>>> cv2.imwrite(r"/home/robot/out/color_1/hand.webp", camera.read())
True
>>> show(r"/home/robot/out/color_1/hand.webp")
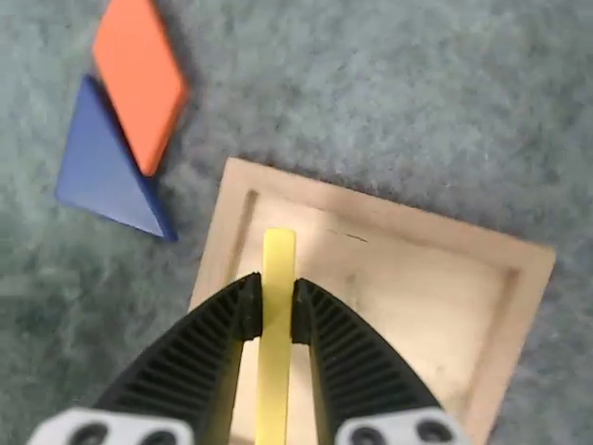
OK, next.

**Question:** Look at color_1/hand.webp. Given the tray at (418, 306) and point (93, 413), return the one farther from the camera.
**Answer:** the tray at (418, 306)

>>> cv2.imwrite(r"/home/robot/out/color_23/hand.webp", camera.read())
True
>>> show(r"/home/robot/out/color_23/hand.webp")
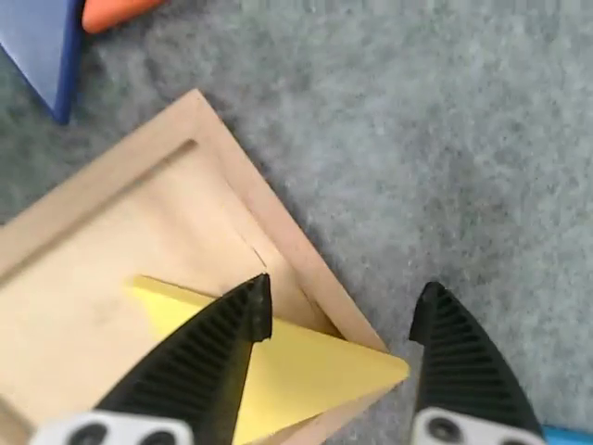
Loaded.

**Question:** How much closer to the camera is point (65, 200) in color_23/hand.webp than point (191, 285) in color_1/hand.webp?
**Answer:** 2.0 inches

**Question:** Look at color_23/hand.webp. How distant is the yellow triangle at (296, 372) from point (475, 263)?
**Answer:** ~3.1 inches

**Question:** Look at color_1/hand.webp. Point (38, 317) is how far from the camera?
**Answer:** ~6.7 inches

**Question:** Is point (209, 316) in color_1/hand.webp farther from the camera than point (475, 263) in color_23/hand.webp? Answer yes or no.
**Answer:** no

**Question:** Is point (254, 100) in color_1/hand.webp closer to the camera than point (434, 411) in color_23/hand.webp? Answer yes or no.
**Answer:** no

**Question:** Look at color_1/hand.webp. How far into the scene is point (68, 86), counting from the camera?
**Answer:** ~6.3 inches

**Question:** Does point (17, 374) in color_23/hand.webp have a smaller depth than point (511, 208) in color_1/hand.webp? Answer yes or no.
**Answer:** yes

